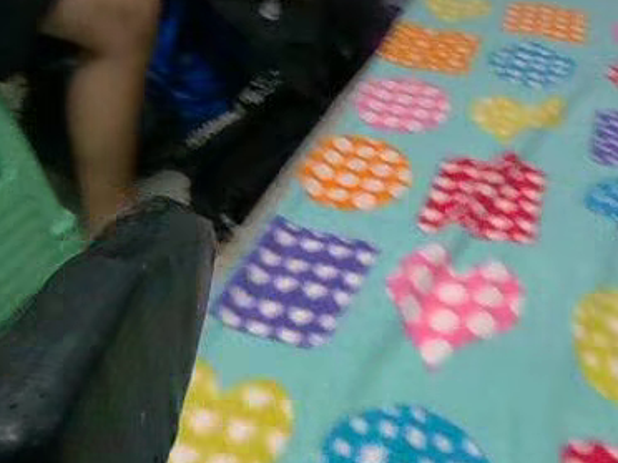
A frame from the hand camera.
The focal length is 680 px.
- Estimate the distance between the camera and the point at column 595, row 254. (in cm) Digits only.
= 63.3
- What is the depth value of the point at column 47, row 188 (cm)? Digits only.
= 106.0
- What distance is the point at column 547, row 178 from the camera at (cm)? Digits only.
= 73.3
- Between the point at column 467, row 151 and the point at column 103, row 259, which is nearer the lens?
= point at column 103, row 259
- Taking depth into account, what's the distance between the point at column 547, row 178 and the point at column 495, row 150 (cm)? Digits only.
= 7.4
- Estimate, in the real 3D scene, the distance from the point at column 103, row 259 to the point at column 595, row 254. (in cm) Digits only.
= 63.1
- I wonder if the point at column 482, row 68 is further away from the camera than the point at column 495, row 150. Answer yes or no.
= yes
